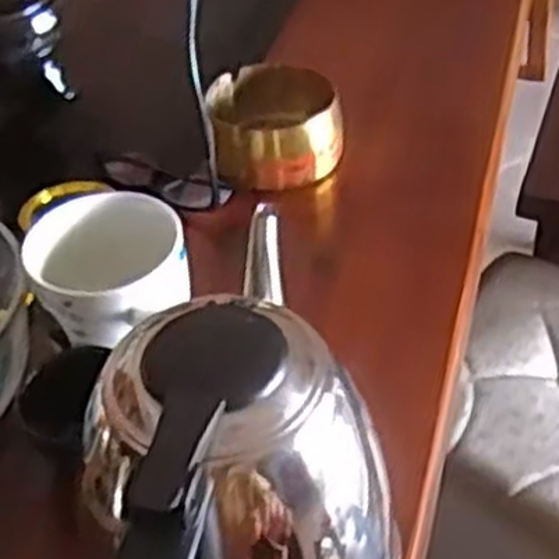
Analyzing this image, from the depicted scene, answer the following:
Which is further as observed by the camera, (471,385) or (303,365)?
(471,385)

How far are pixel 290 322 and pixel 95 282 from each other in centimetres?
18.1

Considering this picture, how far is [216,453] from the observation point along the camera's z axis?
0.349 metres

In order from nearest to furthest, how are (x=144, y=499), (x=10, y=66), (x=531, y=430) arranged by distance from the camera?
(x=144, y=499) → (x=10, y=66) → (x=531, y=430)

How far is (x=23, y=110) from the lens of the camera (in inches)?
31.90

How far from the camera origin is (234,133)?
68.0 cm

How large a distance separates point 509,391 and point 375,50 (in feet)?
1.268

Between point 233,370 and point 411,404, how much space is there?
191 mm

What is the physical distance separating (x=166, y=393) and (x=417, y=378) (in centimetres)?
21.9

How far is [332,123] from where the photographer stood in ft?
2.216

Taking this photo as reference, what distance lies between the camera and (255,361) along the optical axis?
0.364m

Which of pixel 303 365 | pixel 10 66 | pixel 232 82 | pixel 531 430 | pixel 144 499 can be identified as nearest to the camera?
pixel 144 499

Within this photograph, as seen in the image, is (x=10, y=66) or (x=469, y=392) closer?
(x=10, y=66)

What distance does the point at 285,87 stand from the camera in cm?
70.8

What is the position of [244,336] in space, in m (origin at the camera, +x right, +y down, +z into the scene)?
(-0.013, 0.021, 0.369)

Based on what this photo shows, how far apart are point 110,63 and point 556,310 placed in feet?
1.849

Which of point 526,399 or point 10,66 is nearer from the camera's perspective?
point 10,66

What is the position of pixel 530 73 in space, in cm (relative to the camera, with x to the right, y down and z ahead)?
(52.1, -42.8, 204.7)

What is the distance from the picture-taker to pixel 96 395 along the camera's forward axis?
385 millimetres

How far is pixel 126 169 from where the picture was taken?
706mm

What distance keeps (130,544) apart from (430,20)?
65.0cm

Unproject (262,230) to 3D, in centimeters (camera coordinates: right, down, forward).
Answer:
(-0.8, -2.2, 45.1)

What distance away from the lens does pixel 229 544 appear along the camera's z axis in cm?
38.2
